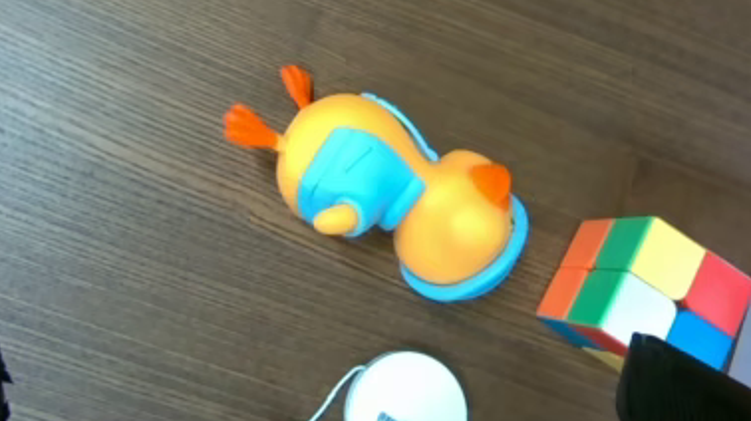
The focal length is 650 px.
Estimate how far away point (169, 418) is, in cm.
25.1
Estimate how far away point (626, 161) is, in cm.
30.1
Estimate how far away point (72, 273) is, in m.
0.256
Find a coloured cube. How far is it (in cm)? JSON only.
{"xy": [718, 298], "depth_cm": 24.1}
